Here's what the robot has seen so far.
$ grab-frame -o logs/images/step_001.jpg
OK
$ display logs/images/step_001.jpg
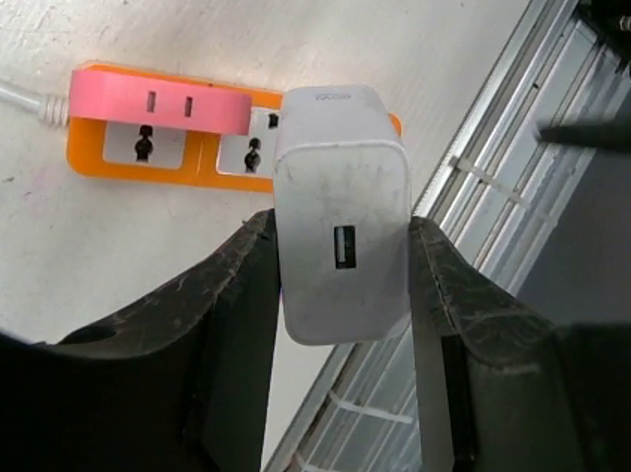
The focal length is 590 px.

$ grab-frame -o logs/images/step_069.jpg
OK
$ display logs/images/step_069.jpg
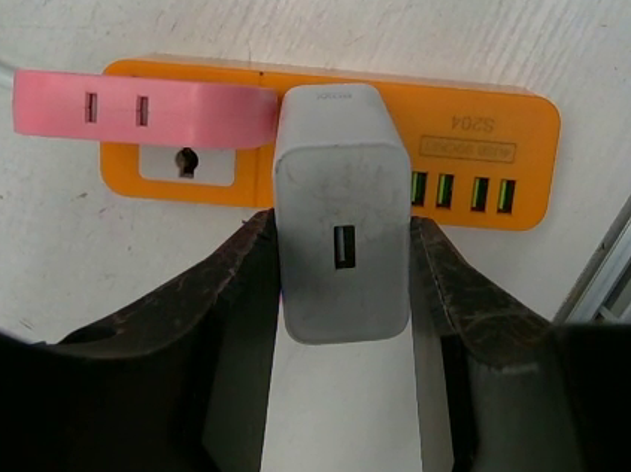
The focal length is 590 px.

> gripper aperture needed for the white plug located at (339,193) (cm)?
3.1 cm
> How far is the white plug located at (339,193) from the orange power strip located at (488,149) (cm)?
8.5 cm
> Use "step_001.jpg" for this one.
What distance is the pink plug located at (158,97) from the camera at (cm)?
20.5 cm
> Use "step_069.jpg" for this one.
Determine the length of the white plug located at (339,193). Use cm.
7.2 cm
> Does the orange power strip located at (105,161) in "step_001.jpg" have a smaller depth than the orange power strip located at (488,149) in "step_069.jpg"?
no
